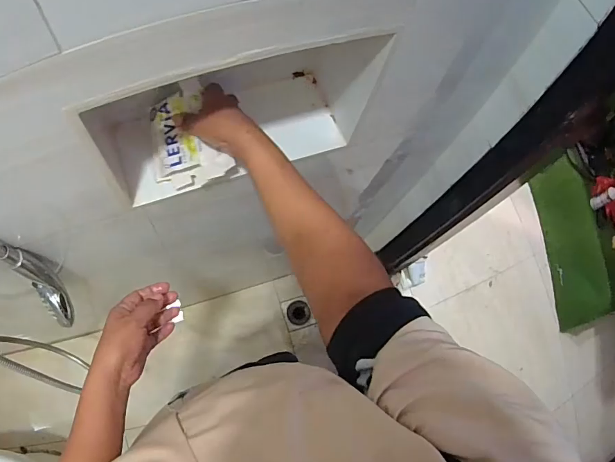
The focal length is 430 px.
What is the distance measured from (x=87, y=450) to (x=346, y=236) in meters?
0.339

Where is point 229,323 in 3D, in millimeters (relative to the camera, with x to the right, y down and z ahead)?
(-259, 315, 1404)

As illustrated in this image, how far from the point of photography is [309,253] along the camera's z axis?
1.364 ft

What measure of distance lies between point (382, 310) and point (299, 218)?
0.119m

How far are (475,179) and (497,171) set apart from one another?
0.202 ft

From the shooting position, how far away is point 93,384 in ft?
1.211

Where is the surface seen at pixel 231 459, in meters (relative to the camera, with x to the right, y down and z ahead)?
(-0.041, 0.149, 0.248)

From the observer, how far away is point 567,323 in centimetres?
160.4

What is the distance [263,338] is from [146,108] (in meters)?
1.073

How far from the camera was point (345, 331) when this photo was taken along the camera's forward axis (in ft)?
1.298

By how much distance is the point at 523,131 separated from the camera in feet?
1.922

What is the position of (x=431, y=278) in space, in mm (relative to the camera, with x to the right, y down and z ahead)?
(459, 166, 1506)

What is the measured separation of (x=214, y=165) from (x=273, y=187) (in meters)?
0.113

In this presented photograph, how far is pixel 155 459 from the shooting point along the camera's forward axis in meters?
0.271

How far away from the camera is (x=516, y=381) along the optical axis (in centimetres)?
23.1

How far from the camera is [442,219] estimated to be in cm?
93.1

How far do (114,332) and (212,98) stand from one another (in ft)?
0.990

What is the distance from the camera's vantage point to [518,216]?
1.677m
